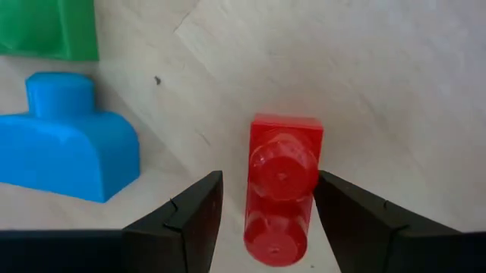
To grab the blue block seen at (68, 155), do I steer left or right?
Pretty sure it's left.

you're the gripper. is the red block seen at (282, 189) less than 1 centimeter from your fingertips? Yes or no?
no

